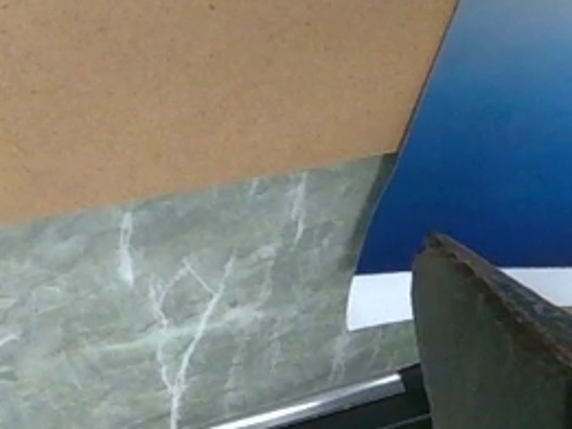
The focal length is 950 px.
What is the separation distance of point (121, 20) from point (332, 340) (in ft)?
0.439

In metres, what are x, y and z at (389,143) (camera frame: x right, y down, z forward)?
(0.023, -0.017, 0.219)

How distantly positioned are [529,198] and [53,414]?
150 mm

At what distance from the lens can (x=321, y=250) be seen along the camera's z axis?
0.248 meters

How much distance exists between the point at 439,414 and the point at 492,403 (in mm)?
26

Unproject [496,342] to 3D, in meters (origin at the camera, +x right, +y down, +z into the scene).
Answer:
(0.023, 0.014, 0.108)

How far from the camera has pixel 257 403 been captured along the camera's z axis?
0.985ft

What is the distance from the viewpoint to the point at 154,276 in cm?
24.3

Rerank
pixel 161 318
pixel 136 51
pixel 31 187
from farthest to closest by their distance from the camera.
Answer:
pixel 161 318, pixel 31 187, pixel 136 51

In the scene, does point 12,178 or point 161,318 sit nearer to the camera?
point 12,178

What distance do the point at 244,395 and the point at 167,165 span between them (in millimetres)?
108

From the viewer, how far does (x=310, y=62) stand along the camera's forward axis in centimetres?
19.6

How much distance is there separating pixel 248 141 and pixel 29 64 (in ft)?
0.171

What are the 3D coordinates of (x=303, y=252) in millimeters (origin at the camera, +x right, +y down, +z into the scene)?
(4, 10, 248)

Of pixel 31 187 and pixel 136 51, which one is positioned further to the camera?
pixel 31 187

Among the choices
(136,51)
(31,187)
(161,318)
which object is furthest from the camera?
(161,318)

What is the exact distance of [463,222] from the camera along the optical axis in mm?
247

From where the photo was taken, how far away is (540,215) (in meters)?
0.251

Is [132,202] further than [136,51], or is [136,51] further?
[132,202]

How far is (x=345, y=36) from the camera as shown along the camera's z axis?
0.193 m

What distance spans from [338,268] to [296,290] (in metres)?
0.013

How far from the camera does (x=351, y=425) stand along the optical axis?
30.9 cm

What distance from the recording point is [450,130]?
220 mm
